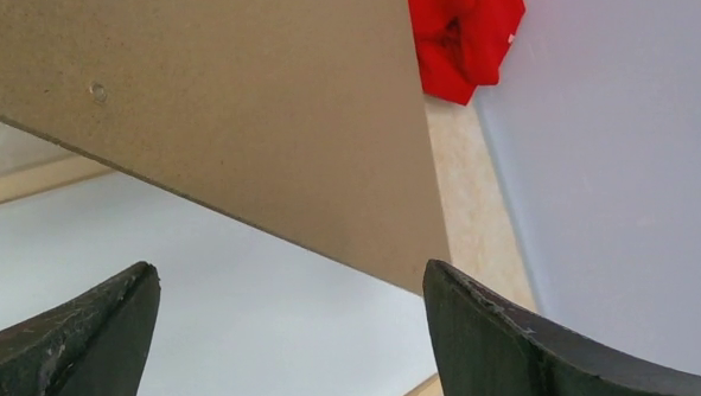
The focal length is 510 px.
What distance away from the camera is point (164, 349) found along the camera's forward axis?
399 mm

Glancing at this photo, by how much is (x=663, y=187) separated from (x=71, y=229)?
576 millimetres

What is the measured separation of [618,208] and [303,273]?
0.37 meters

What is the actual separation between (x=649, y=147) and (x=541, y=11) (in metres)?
0.19

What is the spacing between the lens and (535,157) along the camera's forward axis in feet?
2.17

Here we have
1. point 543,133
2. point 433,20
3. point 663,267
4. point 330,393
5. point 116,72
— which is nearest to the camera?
point 116,72

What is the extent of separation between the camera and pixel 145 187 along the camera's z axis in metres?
0.40

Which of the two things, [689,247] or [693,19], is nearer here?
[693,19]

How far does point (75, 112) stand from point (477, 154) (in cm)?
58.5

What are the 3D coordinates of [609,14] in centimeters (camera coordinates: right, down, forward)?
(26.9, -19.2, 56.0)

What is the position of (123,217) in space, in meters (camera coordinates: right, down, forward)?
(-0.178, 0.015, 0.388)

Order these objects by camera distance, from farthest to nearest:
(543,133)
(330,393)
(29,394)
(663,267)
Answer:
1. (543,133)
2. (663,267)
3. (330,393)
4. (29,394)

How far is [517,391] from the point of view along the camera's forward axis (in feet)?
0.29

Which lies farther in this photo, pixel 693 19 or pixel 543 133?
pixel 543 133

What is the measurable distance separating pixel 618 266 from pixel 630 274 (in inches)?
0.58

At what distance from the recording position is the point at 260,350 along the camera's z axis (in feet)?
1.47

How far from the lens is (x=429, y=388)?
0.56 metres

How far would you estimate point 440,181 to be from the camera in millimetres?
615

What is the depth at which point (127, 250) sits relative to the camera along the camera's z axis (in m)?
0.39

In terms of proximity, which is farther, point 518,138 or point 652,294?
point 518,138

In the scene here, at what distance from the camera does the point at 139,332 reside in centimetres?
12.7

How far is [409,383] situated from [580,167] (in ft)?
1.05

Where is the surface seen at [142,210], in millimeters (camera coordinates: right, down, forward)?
(-168, 10, 400)
